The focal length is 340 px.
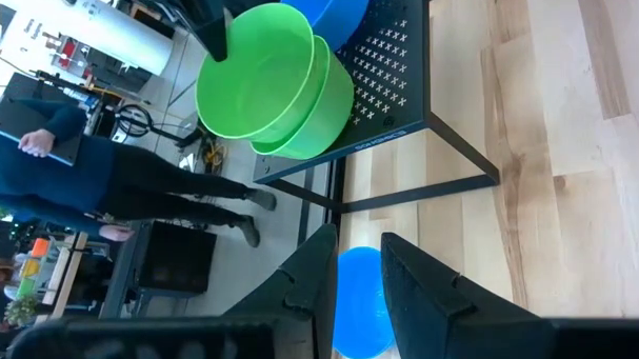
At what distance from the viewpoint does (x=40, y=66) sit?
3.556 metres

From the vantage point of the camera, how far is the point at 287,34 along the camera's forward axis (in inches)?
11.74

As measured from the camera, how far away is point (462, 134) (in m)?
0.391

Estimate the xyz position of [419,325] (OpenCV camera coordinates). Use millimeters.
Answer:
(22, 32, 72)

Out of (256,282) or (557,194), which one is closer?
(557,194)

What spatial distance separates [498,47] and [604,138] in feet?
0.527

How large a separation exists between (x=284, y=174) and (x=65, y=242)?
240.7cm

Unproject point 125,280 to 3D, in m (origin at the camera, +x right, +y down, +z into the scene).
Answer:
(-1.311, 0.686, 2.307)

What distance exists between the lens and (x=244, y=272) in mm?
2228

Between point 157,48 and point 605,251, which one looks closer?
point 605,251

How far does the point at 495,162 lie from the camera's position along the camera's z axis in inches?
13.85

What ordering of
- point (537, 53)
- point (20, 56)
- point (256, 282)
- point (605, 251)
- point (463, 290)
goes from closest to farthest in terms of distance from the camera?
point (463, 290)
point (605, 251)
point (537, 53)
point (256, 282)
point (20, 56)

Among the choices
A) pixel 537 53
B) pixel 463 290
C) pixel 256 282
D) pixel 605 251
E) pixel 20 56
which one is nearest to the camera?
pixel 463 290

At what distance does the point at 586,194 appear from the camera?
0.927 ft

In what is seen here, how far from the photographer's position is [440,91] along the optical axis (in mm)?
434

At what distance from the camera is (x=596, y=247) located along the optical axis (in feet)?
0.875

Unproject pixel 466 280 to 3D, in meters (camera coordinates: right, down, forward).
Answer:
(0.032, 0.022, 0.071)

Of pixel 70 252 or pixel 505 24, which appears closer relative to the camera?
pixel 505 24

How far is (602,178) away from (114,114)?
3.517 meters

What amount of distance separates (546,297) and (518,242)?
52 millimetres

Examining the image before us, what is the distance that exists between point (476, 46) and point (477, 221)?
218mm

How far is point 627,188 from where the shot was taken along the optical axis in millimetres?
263

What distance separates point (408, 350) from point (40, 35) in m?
4.818
